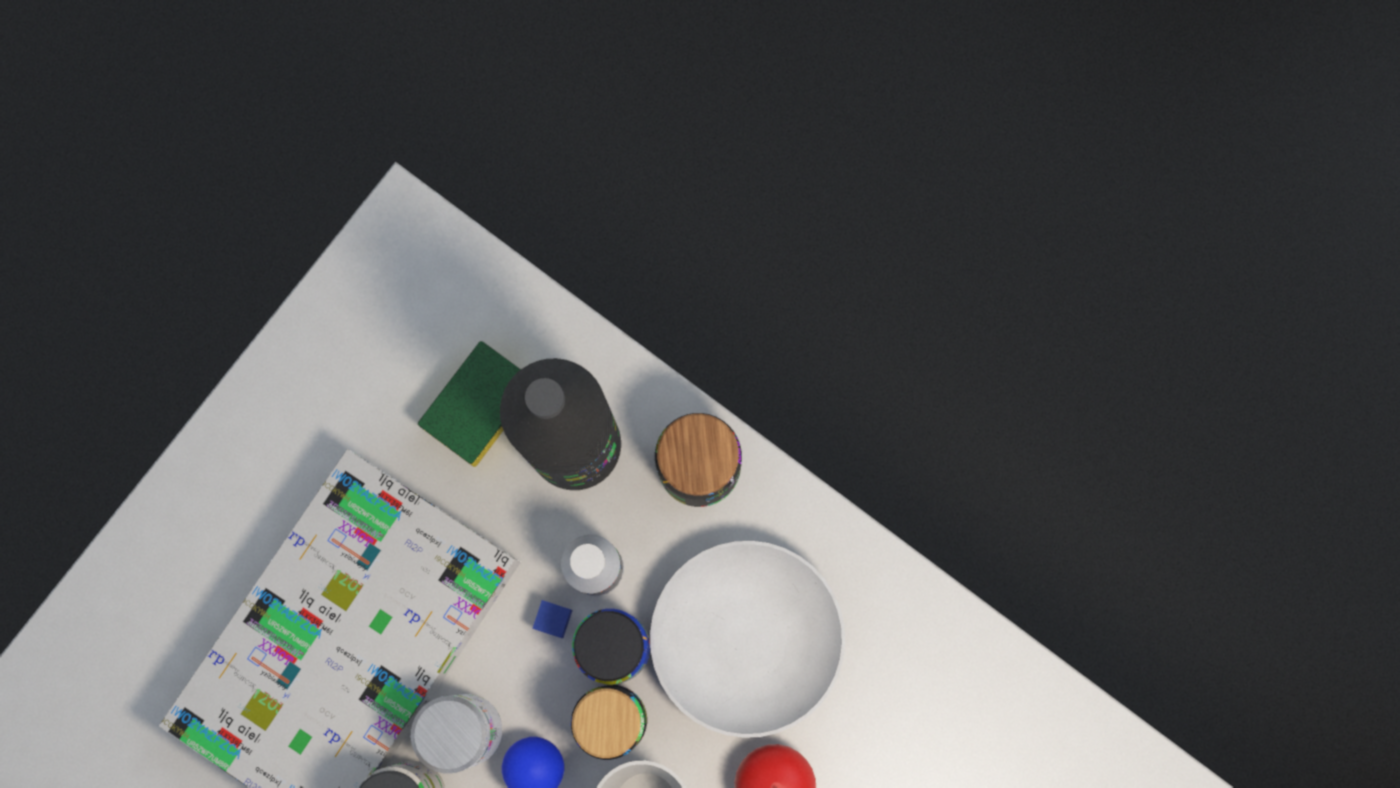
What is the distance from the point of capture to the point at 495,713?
5.583 feet

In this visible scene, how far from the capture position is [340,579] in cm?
169.4

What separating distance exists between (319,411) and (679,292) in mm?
869

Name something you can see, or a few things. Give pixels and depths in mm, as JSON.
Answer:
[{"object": "jar", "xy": [698, 459], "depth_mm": 1655}]

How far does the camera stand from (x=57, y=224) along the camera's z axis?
101.60 inches

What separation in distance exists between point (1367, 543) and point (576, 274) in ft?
3.698

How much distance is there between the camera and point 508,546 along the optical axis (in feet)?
5.738

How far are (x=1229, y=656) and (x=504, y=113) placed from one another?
1231mm

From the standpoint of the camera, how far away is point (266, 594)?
66.64 inches

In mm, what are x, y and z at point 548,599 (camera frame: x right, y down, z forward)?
(-142, 192, 1741)

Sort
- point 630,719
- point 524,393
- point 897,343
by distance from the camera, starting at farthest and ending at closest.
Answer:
point 897,343 → point 630,719 → point 524,393

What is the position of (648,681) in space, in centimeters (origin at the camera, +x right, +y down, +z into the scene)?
(-4.8, 26.7, 172.9)

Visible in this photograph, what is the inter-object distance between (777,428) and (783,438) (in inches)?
0.62

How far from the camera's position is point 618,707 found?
5.325ft

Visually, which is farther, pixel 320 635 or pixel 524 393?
pixel 320 635

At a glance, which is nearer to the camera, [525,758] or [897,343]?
[525,758]

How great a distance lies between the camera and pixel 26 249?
8.452ft

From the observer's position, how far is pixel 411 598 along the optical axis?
1691 mm
